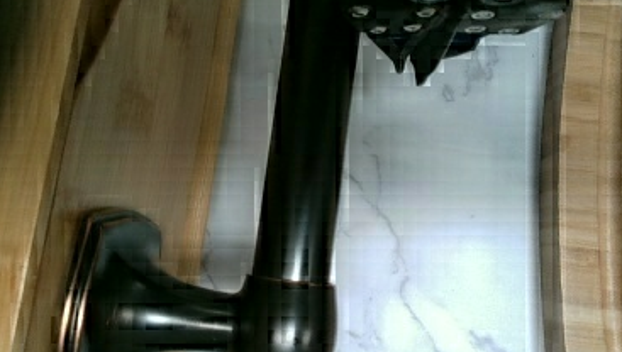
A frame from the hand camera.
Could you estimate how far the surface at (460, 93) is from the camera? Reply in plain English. The surface at (460, 93) is at a depth of 22.3 cm.
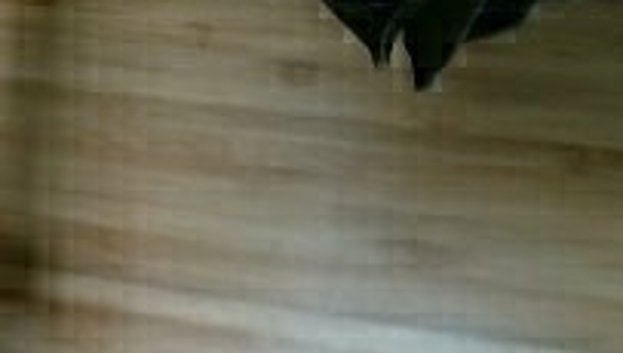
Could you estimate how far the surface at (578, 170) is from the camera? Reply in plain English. The surface at (578, 170) is at a depth of 24.6 cm.
